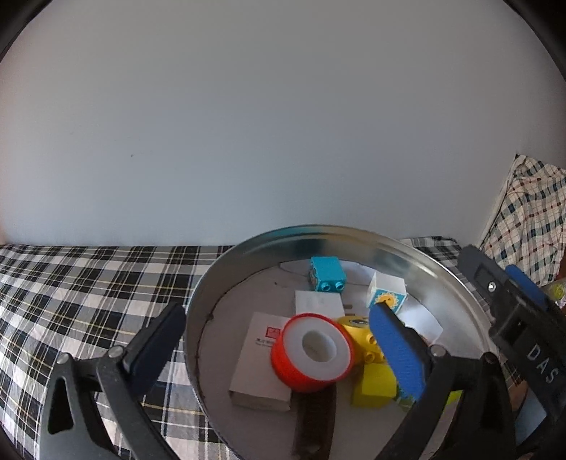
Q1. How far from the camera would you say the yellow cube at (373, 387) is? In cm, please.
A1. 11.8 cm

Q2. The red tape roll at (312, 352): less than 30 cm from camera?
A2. yes

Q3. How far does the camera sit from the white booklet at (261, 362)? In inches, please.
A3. 5.1 in

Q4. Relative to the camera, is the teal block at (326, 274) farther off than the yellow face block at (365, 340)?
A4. yes

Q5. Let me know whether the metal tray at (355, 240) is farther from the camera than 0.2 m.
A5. yes

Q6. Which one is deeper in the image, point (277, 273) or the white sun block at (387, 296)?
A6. point (277, 273)

